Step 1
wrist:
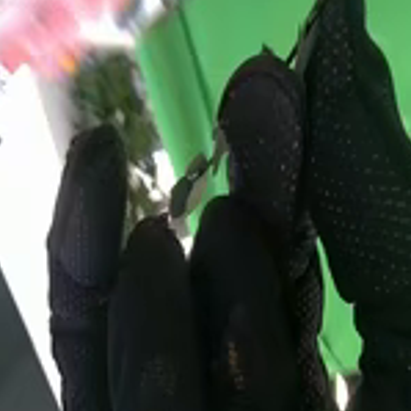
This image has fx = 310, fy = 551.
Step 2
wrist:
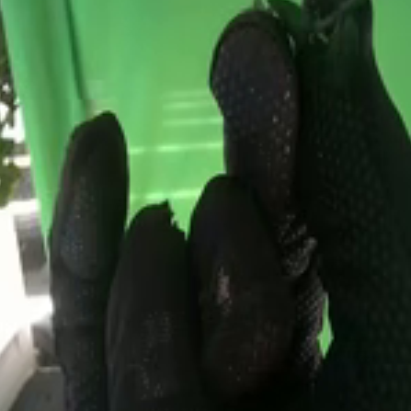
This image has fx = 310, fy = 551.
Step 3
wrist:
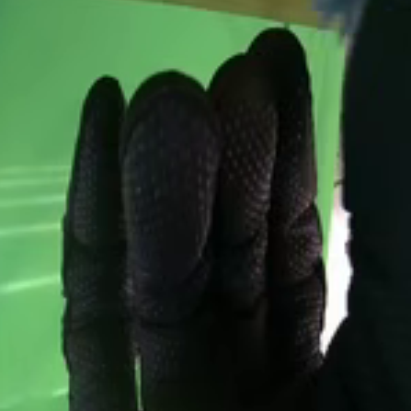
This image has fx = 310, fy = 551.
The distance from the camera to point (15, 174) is 1.02 metres.
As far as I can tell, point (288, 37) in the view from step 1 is 1.23 metres from the camera.
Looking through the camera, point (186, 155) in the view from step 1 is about 1.42 metres away.
